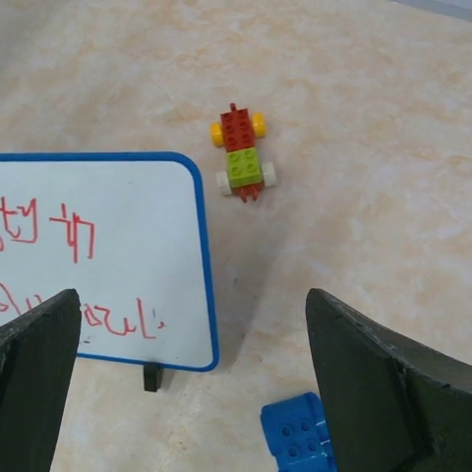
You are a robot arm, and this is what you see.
* **the board @ [22, 226] along-axis offset from the fingertips:** 156 millimetres
* **the board @ [22, 226] horizontal offset from tool tip:** left 149 millimetres
